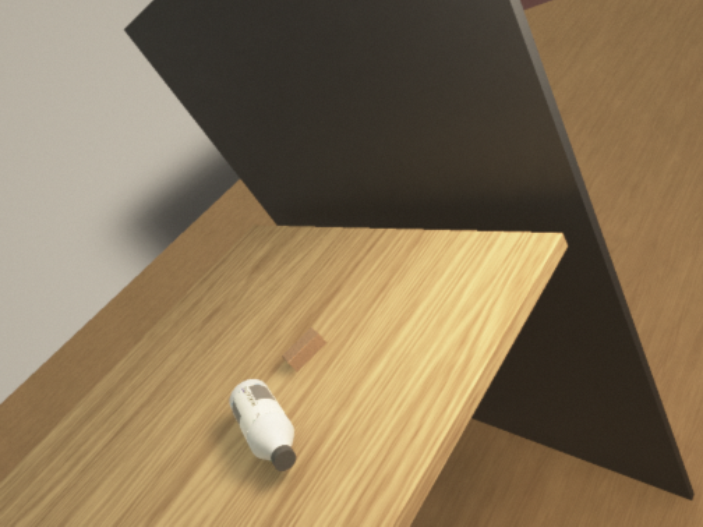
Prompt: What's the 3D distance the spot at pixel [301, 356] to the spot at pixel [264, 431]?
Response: about 0.170 m

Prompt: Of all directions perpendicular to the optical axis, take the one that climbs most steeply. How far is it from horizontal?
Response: about 61 degrees

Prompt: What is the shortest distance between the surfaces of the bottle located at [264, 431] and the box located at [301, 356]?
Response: about 0.048 m

